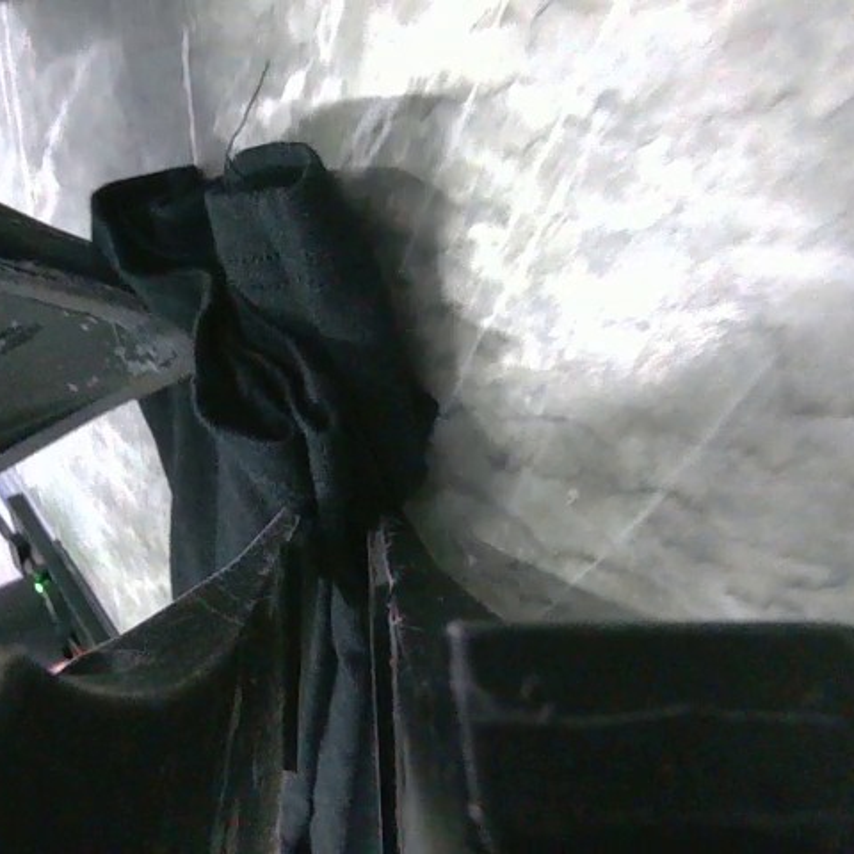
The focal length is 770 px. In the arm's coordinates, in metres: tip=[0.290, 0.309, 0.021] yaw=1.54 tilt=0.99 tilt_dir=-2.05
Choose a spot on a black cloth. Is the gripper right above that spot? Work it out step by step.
Black cloth: at (292, 427)
Spot straight below the gripper: (383, 505)
Offset right in the image ≈ -0.009 m
Offset up in the image ≈ 0.018 m
Image right, in the arm's axes = (cos(yaw), sin(yaw)) = (cos(1.54), sin(1.54)) = (0.031, 1.000)
Image up, in the arm's axes = (-sin(yaw), cos(yaw)) = (-1.000, 0.031)
Move = offset right × image right + offset up × image up = -0.009 × (0.031, 1.000) + 0.018 × (-1.000, 0.031) = (-0.018, -0.008) m
New position = tip + move = (0.290, 0.309) + (-0.018, -0.008) = (0.272, 0.301) m
Distance to move = √((-0.018)² + (-0.008)²) = 0.01970 m
Lined up (within 0.02 m)? 0.01970 < 0.02, so yes
